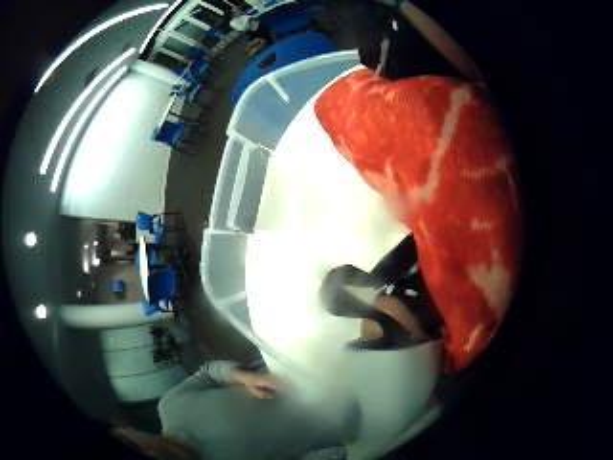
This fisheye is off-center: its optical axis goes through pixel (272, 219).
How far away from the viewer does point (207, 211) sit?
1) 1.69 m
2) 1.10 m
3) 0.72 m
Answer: 1)
